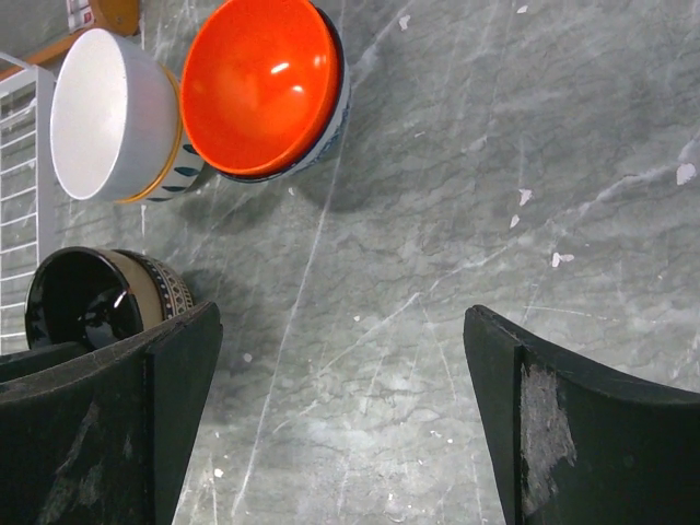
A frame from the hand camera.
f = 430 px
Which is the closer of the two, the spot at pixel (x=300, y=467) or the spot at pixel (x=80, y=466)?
The spot at pixel (x=80, y=466).

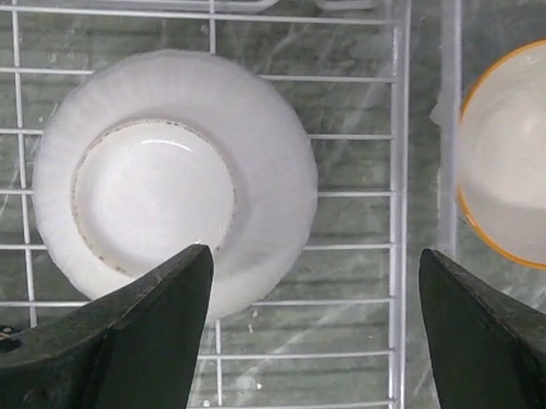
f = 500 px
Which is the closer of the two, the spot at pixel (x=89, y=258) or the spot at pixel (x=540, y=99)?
The spot at pixel (x=89, y=258).

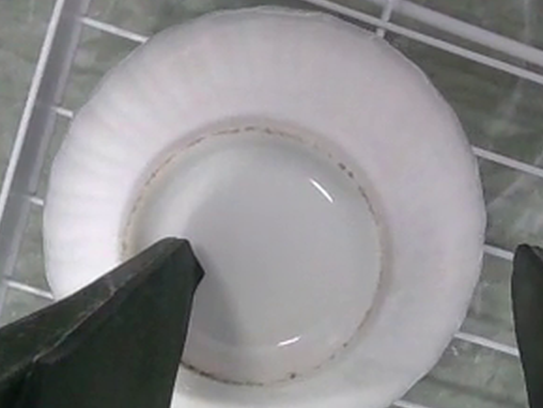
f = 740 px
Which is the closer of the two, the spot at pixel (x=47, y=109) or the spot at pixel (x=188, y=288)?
The spot at pixel (x=188, y=288).

